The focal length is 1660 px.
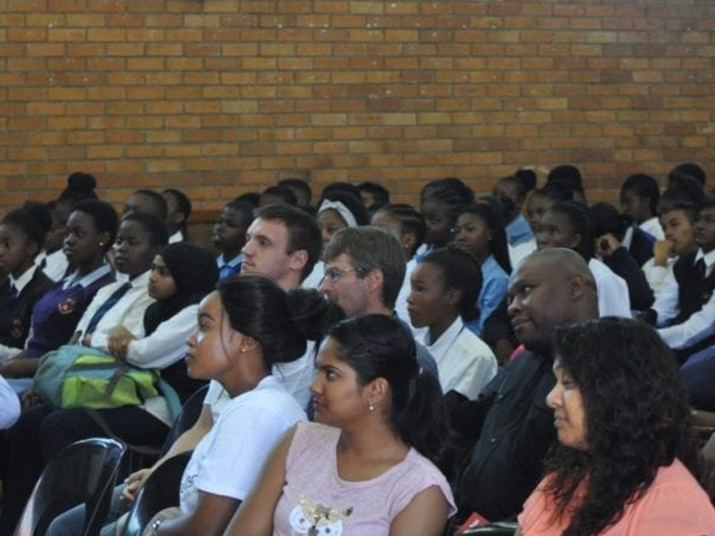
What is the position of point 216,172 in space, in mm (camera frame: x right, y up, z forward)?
(-877, 598, 10322)

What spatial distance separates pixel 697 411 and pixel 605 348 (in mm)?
1769

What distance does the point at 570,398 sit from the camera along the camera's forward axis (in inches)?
117

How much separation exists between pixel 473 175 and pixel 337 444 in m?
7.43

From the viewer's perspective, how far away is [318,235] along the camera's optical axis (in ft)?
18.3

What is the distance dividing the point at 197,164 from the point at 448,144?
1.67 meters

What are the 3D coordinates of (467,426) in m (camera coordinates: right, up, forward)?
(0.29, -0.42, 4.40)

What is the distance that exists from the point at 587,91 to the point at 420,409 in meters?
7.83

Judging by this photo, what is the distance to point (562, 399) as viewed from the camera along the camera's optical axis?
118 inches

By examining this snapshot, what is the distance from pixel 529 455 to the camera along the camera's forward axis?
3.84 metres

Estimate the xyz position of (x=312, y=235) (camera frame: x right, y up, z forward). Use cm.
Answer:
(-15, 11, 552)

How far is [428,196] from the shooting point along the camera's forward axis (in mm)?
8362

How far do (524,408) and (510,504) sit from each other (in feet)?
0.77

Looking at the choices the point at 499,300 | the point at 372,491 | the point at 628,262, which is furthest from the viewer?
the point at 628,262

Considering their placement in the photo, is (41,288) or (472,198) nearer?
(41,288)

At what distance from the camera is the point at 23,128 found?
9939mm

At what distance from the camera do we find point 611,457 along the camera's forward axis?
293cm

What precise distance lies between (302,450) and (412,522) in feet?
1.15

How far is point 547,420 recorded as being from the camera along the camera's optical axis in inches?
151

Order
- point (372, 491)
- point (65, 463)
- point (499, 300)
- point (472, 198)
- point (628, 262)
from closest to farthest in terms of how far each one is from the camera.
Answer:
point (372, 491) < point (65, 463) < point (499, 300) < point (628, 262) < point (472, 198)

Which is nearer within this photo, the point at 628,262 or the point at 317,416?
the point at 317,416

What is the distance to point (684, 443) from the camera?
300 cm
